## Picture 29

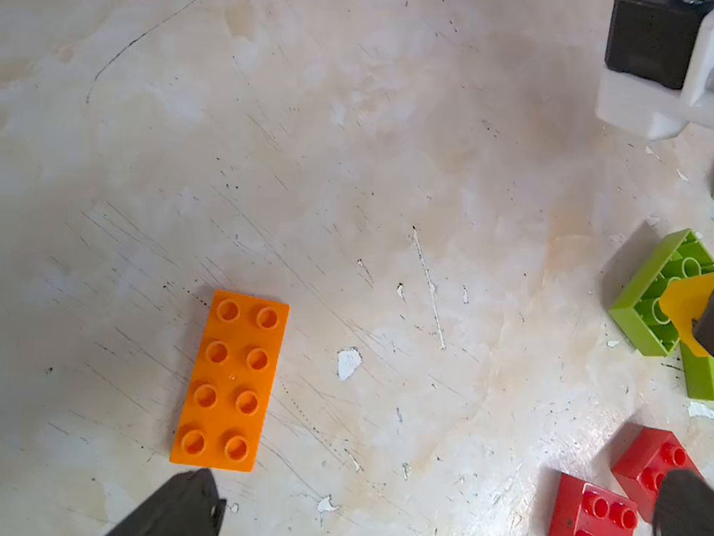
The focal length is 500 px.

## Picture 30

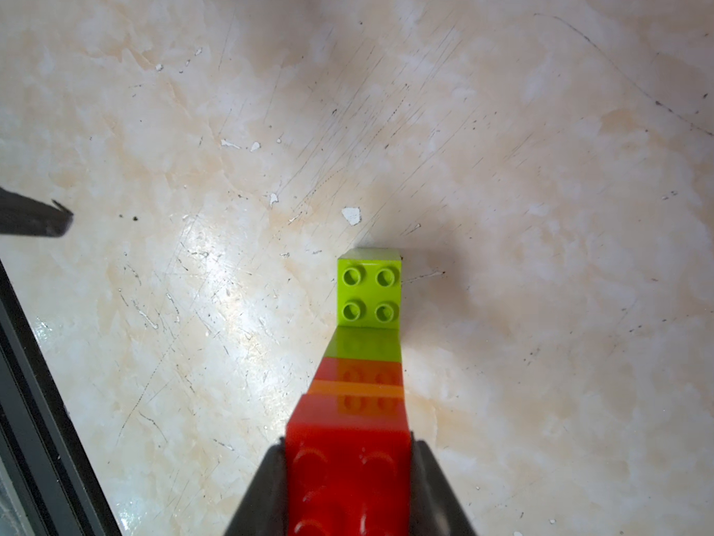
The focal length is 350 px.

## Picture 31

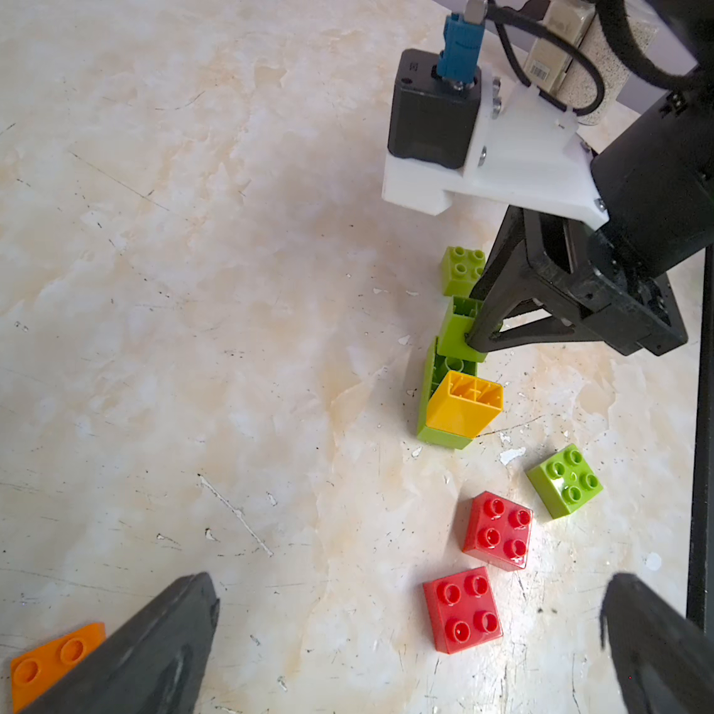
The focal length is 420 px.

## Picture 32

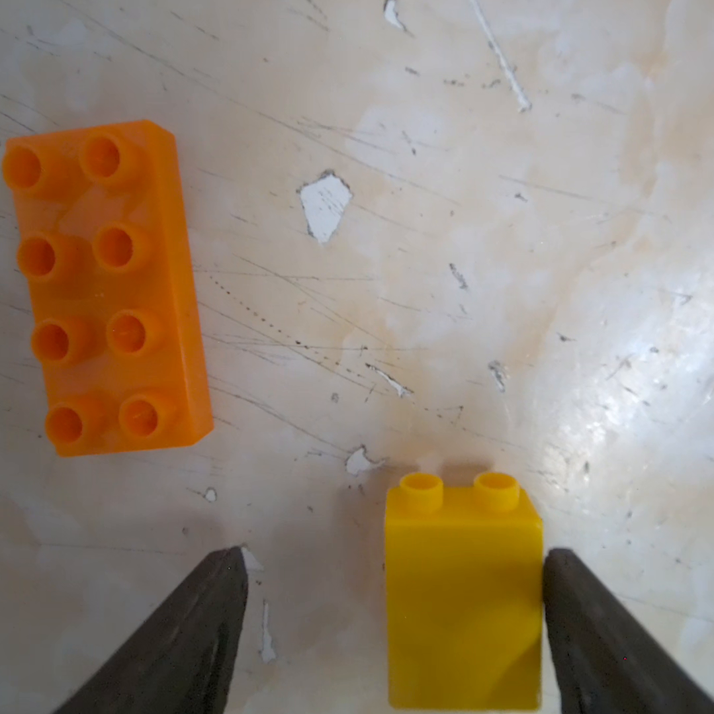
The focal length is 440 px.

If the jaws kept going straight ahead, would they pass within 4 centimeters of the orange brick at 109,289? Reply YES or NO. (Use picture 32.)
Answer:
NO
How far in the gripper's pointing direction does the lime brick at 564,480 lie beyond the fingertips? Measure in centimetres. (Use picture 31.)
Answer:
Approx. 14.1 centimeters.
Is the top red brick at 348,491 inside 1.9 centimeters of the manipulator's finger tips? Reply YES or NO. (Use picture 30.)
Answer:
YES
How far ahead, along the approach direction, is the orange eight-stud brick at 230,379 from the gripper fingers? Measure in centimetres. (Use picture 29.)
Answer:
Roughly 9.0 centimeters.
